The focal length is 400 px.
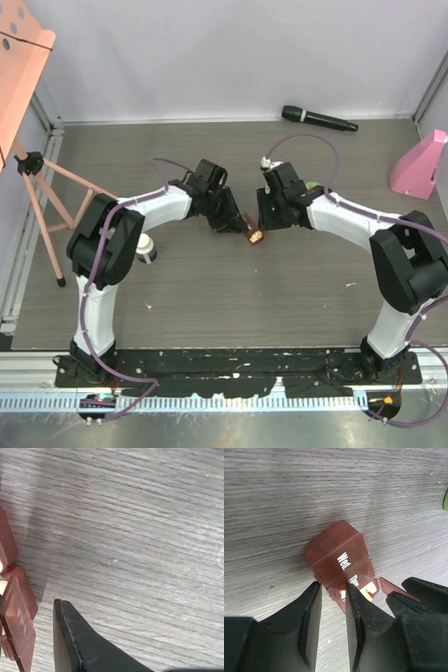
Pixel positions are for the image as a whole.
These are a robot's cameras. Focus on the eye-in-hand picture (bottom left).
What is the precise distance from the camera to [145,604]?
18.9 cm

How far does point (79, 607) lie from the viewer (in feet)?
0.624

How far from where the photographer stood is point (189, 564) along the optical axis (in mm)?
184

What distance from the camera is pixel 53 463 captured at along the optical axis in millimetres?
171

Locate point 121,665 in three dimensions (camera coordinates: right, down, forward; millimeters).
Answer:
(2, 22, 86)

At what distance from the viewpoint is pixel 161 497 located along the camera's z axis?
0.176 m

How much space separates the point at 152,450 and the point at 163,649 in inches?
3.57

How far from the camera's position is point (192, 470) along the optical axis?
172 millimetres

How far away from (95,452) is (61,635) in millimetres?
88

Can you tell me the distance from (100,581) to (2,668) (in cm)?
7.0

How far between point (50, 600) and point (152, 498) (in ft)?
0.214

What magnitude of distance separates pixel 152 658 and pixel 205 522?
0.067m

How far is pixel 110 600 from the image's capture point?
18.9 centimetres

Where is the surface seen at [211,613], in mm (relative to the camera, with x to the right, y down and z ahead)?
(43, 24, 190)

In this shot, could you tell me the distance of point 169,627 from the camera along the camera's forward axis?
7.58 inches

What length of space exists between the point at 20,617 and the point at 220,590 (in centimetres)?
8.8

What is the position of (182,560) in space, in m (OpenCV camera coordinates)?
(0.029, 0.000, 0.183)

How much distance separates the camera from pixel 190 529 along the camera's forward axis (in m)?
0.180
